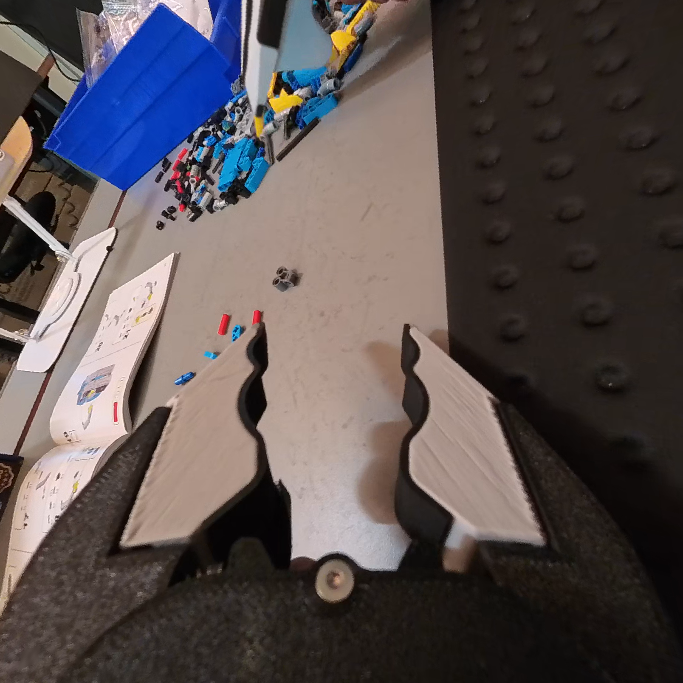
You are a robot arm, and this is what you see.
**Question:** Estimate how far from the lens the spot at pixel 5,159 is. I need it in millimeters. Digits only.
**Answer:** 388

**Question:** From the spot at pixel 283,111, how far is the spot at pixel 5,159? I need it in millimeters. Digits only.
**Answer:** 322

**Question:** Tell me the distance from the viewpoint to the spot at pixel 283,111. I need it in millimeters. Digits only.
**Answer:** 334

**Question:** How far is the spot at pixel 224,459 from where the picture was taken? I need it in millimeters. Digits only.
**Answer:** 74

